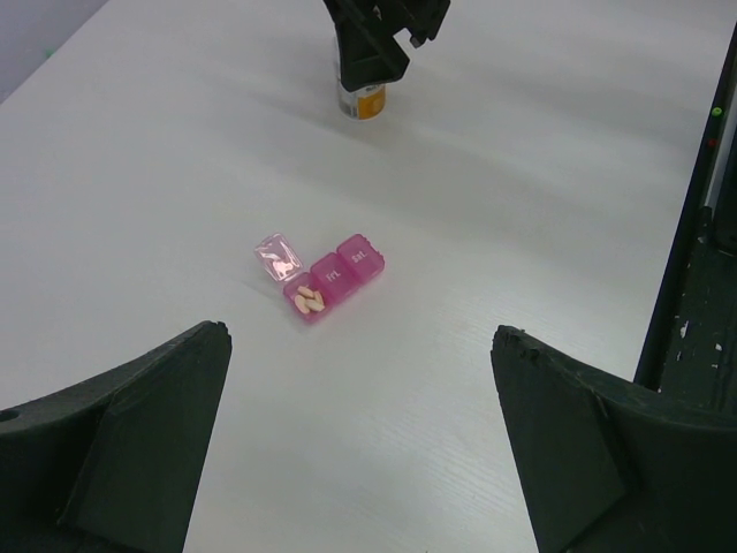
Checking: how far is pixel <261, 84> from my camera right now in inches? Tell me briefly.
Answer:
About 19.6 inches.
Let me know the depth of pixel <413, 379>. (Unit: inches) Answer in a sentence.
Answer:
It's 14.5 inches away.
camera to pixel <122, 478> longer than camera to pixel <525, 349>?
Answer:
Nope
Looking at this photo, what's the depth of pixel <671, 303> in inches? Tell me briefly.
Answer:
Looks like 15.4 inches.
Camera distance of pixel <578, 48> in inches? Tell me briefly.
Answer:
Roughly 20.0 inches.
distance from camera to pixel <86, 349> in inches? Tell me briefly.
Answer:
About 15.2 inches from the camera.
